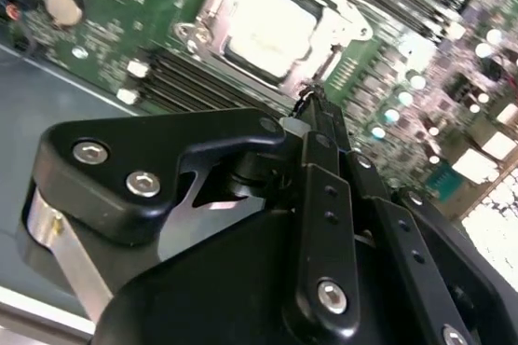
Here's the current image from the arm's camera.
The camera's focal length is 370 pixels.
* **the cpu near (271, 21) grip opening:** 4.7 cm
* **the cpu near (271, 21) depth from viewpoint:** 21.4 cm
